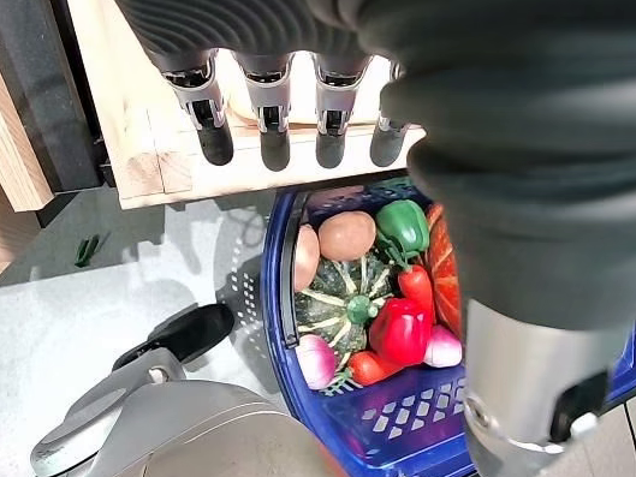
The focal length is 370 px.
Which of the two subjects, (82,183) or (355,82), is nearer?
(355,82)

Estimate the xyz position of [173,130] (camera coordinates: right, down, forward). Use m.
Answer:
(-0.082, -0.061, 0.212)

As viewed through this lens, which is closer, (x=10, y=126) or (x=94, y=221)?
(x=10, y=126)

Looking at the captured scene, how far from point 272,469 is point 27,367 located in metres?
0.624

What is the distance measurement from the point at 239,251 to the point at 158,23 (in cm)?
60.3

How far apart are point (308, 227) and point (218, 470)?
0.364 meters

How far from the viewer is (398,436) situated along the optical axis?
1.257 ft

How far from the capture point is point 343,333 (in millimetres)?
517

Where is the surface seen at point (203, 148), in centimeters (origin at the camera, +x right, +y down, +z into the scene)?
(-4.8, -3.8, 15.7)

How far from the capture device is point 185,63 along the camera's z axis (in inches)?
3.79

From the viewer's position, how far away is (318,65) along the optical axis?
0.426 feet

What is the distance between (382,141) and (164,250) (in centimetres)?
55.9

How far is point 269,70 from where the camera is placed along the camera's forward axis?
11.8 centimetres

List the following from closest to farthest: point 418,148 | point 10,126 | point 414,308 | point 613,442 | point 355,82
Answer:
1. point 418,148
2. point 355,82
3. point 10,126
4. point 414,308
5. point 613,442

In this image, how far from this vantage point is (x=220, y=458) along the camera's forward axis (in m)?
0.147

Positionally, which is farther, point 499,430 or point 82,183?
point 82,183

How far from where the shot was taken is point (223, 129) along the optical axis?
149mm

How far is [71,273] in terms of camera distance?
59.2 centimetres

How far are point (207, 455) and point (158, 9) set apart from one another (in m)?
0.154

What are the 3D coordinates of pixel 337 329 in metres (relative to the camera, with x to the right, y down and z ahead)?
(0.026, 0.126, 0.517)

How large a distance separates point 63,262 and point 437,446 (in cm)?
59.2

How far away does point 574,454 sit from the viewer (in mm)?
844

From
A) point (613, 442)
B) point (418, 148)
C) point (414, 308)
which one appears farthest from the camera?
point (613, 442)
